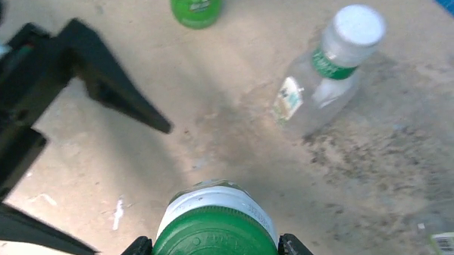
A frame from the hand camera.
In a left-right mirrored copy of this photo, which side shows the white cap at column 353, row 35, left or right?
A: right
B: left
B

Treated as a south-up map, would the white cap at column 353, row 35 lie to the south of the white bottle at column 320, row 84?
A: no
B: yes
B

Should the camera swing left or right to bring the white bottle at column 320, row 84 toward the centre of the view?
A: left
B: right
B

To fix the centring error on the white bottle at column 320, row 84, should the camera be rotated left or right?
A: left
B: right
B

